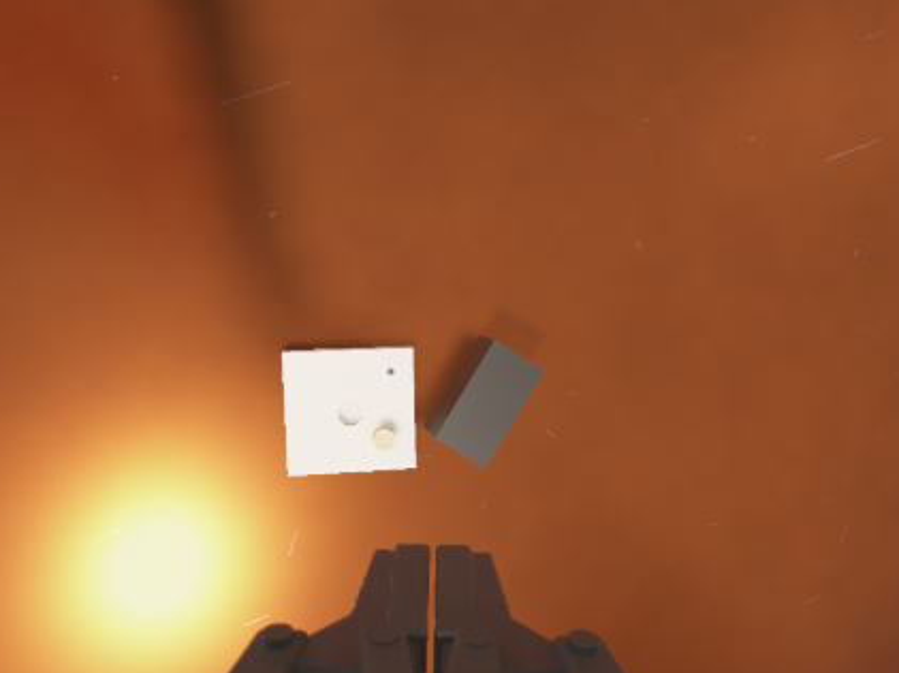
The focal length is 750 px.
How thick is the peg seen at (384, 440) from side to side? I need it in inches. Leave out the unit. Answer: 0.5
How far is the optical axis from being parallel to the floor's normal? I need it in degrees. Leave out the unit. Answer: 12
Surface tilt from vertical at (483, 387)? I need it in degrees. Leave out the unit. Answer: 89
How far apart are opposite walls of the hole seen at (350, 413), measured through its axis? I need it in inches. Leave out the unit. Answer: 0.6
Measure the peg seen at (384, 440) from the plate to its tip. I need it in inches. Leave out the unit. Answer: 0.4
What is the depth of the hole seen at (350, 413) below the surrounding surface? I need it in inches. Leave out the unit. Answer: 0.2
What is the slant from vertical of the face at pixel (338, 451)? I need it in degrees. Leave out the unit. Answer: 90
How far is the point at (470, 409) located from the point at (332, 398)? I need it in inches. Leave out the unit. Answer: 3.2
